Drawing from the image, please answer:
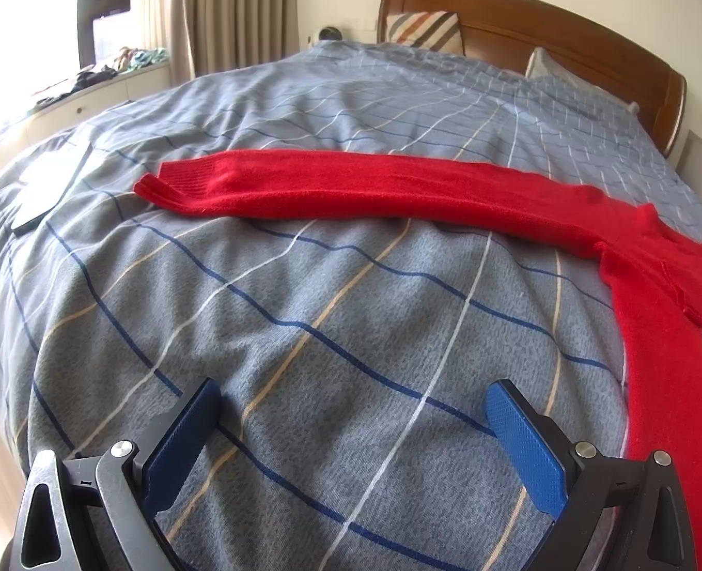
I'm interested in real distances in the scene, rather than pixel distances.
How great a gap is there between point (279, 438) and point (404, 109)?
16.15 inches

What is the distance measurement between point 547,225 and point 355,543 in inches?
7.48

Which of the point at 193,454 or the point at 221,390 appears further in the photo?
the point at 221,390

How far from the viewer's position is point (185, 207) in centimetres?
17.4

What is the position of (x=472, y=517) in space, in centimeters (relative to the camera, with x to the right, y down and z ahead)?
(3.8, 7.2, 7.5)

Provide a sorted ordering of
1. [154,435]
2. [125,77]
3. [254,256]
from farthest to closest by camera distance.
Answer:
[125,77], [254,256], [154,435]

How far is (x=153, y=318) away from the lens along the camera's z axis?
0.371 feet

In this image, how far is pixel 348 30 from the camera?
1.570m

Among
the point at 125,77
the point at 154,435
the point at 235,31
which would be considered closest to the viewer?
the point at 154,435

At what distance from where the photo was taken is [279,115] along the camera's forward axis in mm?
317

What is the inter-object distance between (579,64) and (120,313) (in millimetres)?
1881

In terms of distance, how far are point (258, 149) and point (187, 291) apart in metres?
0.162

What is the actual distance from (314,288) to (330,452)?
0.227 ft

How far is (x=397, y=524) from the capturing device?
7.4cm

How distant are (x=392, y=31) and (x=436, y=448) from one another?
6.054 feet

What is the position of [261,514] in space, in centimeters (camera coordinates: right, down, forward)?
(-2.6, 6.6, 7.2)

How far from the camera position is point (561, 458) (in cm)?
5.8

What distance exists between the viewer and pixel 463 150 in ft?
0.913

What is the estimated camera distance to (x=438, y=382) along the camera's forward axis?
0.107 meters

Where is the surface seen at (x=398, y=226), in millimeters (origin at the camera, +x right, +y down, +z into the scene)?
(26, -32, 170)

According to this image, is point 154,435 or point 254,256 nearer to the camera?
point 154,435

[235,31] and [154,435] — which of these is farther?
[235,31]

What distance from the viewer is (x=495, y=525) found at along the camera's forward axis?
7.1 cm
